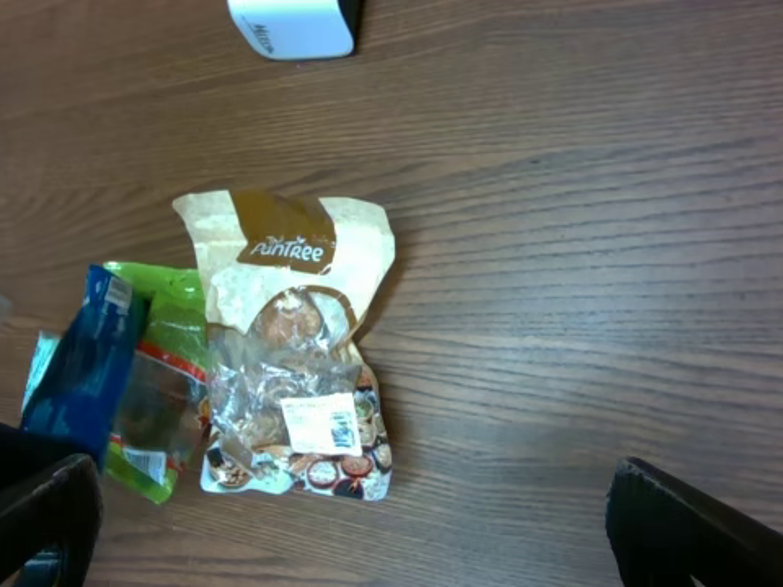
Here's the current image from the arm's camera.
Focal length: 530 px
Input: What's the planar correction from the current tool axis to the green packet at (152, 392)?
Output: left: 146 millimetres, down: 156 millimetres
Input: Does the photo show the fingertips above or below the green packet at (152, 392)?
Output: below
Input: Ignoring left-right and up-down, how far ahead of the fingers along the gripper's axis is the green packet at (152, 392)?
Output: approx. 247 millimetres
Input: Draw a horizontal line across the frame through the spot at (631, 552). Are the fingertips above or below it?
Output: above
